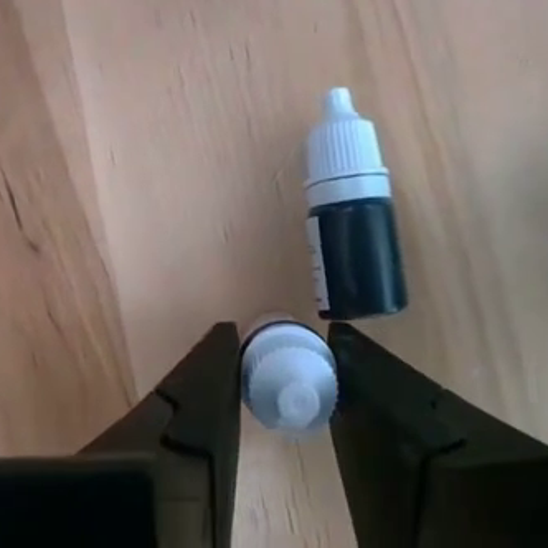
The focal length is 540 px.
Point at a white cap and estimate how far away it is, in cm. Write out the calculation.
Pixel: (286, 363)
Endpoints: (289, 321), (289, 431)
Apparent span = 431 - 321 = 110 px
Real span ≈ 1.8 cm
Distance = focal length · real span / apparent span = 540 · 1.8 / 110 = 8.8 cm
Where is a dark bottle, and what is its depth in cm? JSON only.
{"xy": [352, 236], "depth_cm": 10.4}
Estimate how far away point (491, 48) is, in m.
0.12
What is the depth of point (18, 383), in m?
0.13
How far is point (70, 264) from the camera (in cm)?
12.7
